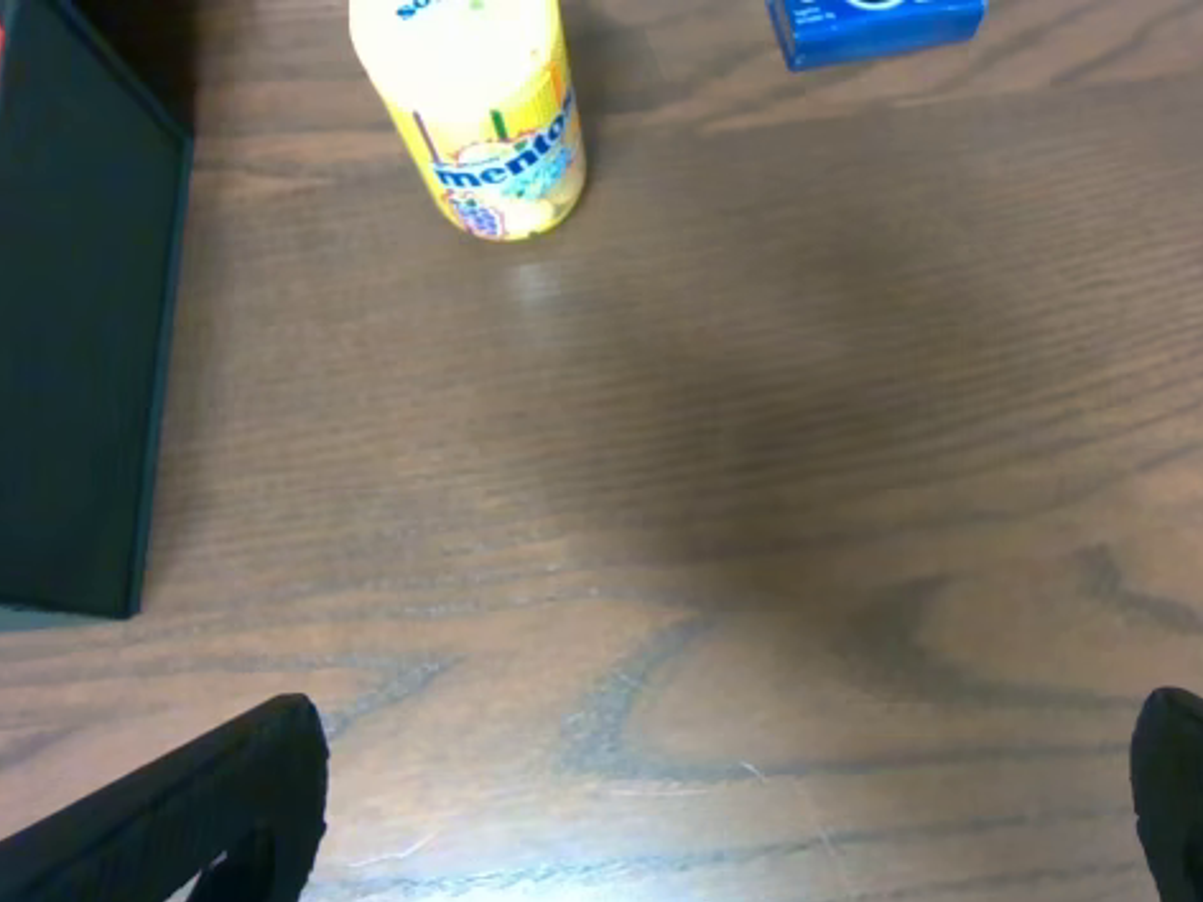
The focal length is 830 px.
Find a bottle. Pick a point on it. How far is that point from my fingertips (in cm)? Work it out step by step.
Where the fingertips would meet: pixel (714, 758), depth ≈ 9.5 cm
Bottle: pixel (465, 64), depth ≈ 21.8 cm
Ahead = object depth − fingertip depth = 21.8 − 9.5 = 12.3 cm
Right of the fingertips ≈ -6.6 cm
Down from the fingertips ≈ -13.8 cm
Distance = √(ahead² + right² + down²) = √(12.3² + (-6.6)² + (-13.8)²) = 19.6 cm
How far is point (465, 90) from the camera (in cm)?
22.3
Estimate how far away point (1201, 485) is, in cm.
27.9
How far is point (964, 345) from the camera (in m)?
0.292
